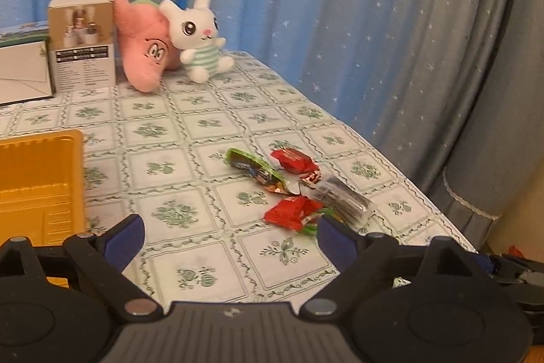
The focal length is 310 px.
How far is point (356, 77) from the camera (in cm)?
103.5
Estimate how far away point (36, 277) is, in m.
0.06
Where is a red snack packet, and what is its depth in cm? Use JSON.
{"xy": [288, 213], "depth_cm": 34.5}
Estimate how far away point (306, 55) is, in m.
0.97
